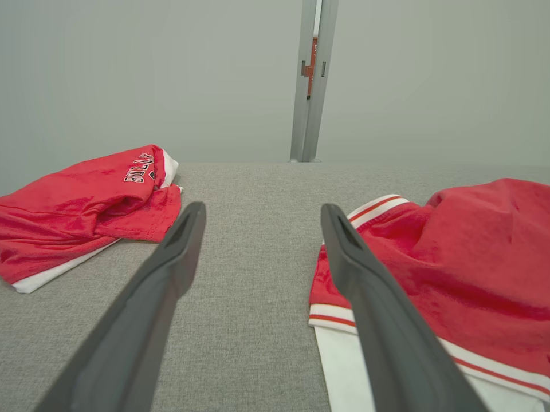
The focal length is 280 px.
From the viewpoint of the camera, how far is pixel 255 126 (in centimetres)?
74.0

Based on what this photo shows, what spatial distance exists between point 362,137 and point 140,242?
0.692 meters

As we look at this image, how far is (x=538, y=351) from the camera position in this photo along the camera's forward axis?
20.2 centimetres

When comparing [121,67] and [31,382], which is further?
[121,67]

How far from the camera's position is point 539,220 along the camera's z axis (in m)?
0.299

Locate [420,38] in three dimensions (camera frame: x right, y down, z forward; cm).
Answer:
(35.5, -41.0, 68.1)

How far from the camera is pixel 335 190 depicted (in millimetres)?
388

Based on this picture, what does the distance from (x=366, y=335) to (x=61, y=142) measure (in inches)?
33.95

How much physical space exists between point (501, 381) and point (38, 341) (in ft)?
1.061

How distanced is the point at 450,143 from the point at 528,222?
2.194ft

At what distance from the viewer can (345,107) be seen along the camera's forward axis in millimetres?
749

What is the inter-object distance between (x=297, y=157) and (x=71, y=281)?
0.659 metres

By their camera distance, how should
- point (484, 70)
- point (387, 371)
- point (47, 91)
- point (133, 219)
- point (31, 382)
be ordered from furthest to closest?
point (484, 70), point (47, 91), point (133, 219), point (31, 382), point (387, 371)

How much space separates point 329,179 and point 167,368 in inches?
12.56

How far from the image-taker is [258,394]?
0.590 feet

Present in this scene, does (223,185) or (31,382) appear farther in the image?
(223,185)

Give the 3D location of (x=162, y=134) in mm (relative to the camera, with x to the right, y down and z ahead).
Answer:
(-297, -191, 710)

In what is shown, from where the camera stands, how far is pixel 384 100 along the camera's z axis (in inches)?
29.68

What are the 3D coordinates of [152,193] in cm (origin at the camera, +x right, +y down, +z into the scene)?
(-14.5, -1.5, 32.0)

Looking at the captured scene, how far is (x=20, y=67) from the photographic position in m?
0.571

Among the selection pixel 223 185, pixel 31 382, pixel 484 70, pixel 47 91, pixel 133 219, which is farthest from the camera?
pixel 484 70

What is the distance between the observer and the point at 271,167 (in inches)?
17.94
